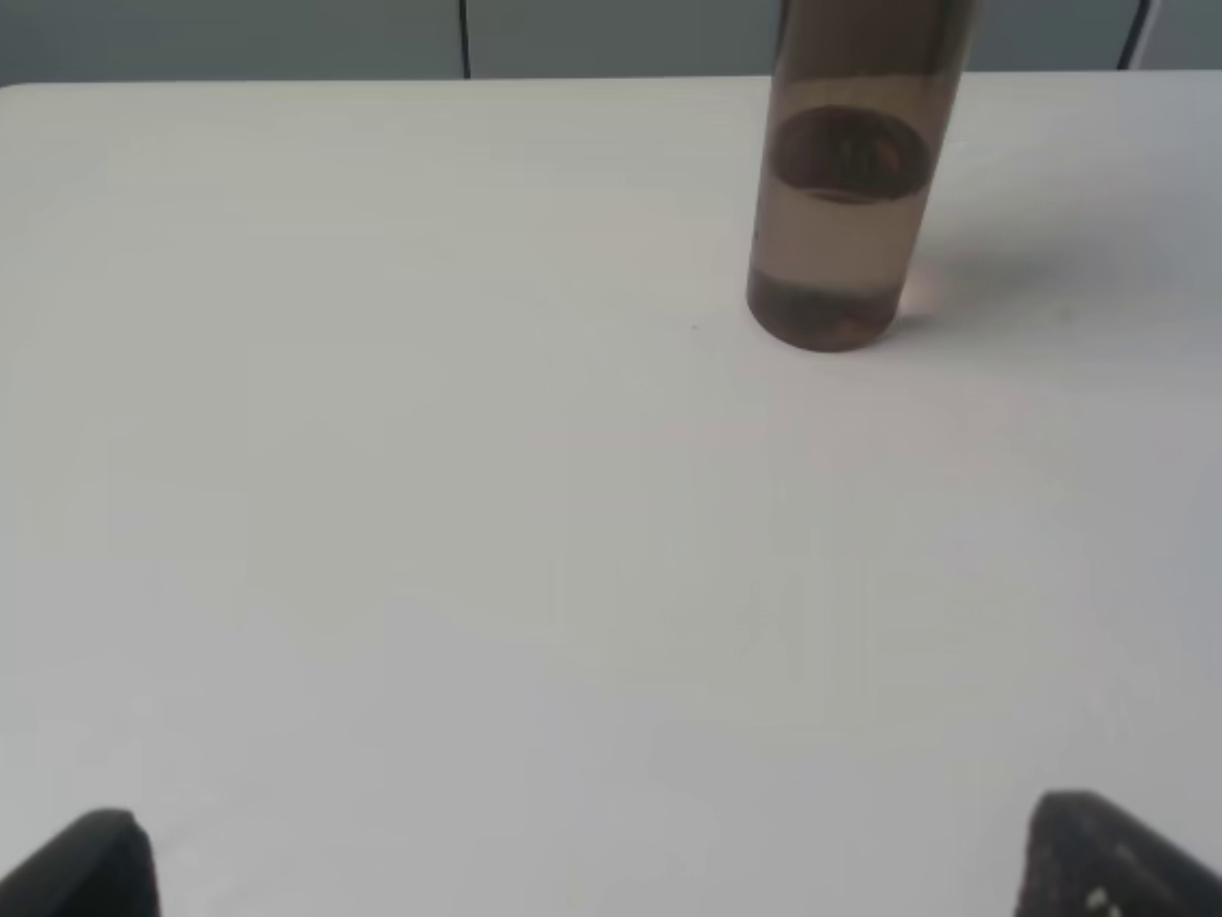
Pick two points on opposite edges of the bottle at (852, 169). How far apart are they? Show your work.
Actual size ≈ 6.1 cm
Edge pixels: (763, 157), (932, 180)
Apparent size = √((932 − 763)² + (180 − 157)²) = 171 px
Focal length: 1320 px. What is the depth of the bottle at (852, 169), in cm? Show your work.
Distance = focal length × actual size ÷ apparent size = 1320 × 6.1 ÷ 171 = 47.1 cm
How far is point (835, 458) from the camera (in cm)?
49.9
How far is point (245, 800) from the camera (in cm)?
39.9
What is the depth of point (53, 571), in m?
0.461
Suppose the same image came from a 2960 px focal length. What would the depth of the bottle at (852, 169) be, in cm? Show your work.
Distance = focal length × actual size ÷ apparent size = 2960 × 6.1 ÷ 171 = 105.6 cm
